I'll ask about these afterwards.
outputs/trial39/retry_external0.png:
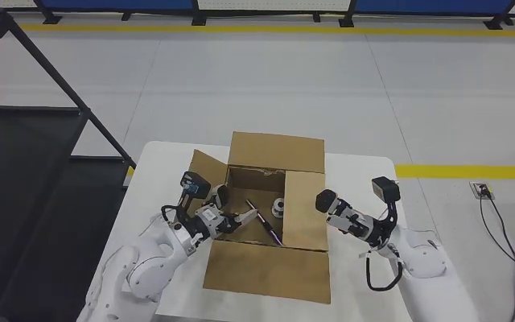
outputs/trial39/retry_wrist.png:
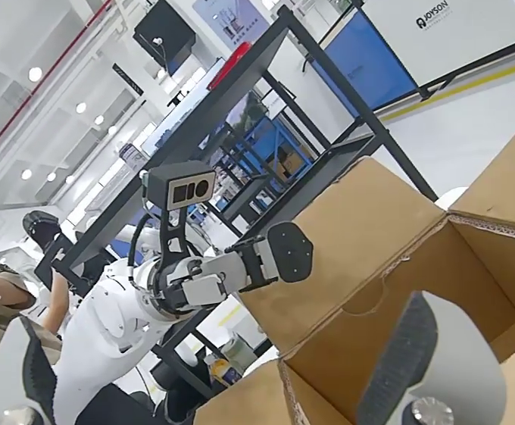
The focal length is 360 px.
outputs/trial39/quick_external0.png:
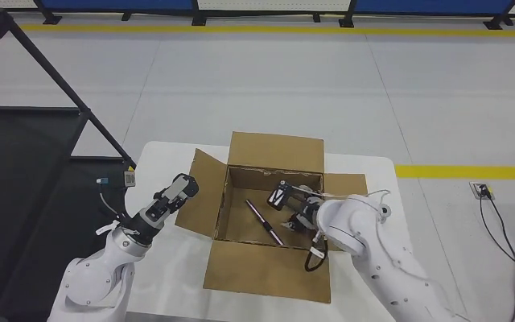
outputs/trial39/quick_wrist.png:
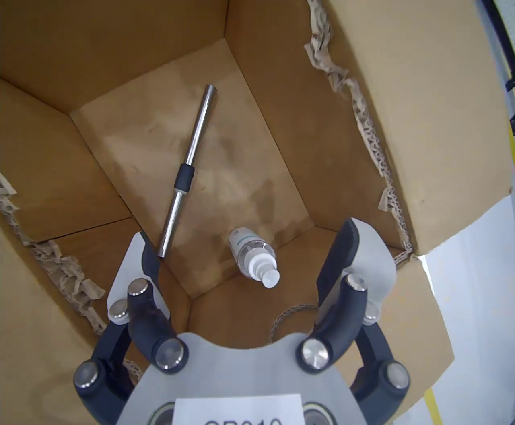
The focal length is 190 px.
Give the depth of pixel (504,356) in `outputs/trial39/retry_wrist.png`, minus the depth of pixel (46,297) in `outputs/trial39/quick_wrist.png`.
254 millimeters.
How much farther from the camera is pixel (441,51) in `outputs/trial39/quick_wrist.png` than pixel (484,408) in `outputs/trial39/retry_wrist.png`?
62 millimeters.
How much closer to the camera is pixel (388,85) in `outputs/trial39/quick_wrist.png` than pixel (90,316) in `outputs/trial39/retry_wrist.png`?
313 millimeters.
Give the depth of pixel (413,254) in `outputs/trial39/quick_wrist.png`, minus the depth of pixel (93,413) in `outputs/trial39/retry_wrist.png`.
-664 millimeters.
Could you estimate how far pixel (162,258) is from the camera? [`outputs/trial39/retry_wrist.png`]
376 millimeters.
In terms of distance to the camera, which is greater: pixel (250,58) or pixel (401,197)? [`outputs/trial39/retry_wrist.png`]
Pixel (250,58).
